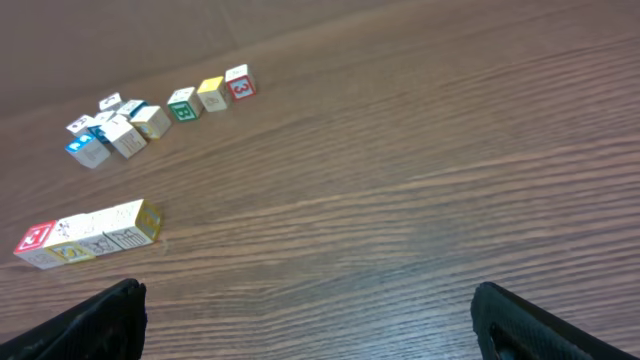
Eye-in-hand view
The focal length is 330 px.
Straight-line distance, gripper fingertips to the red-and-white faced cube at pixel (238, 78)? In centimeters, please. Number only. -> 36.1
